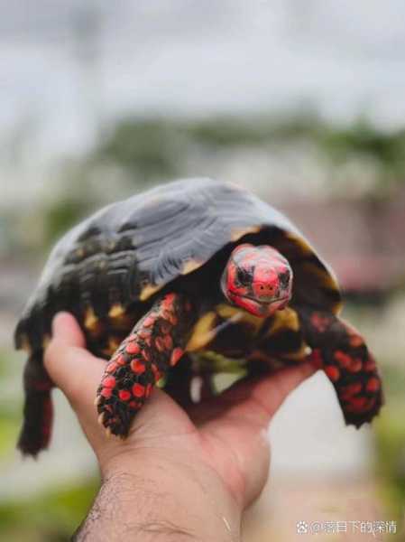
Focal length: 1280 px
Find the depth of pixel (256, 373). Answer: 66.1 centimeters, roughly.
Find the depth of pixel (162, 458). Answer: 55.3 centimeters, roughly.
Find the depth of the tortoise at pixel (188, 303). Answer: 59.8 centimeters, roughly.
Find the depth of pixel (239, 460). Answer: 58.9 centimeters, roughly.
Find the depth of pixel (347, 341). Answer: 61.1 centimeters, roughly.
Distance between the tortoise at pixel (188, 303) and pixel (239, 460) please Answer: Just about 7.6 centimeters.
